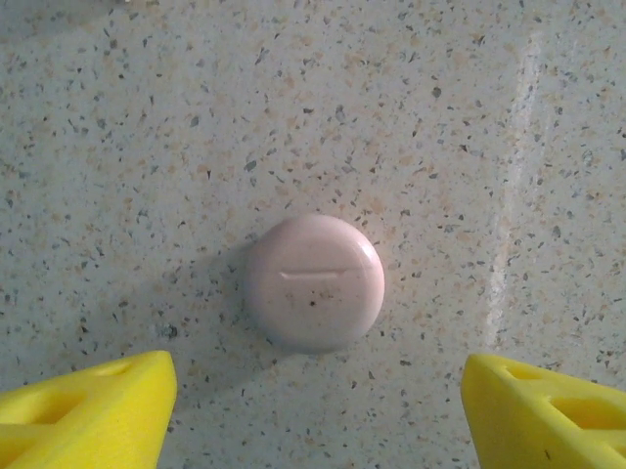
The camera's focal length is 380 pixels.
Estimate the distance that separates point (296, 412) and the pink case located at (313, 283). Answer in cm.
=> 6.1 centimeters.
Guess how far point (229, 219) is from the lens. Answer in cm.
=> 14.5 centimeters.
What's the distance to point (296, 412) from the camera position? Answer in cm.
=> 15.1 centimeters.
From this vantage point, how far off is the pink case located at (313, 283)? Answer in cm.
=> 12.5 centimeters.
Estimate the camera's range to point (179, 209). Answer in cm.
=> 14.4 centimeters.
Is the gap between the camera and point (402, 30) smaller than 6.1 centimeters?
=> No.
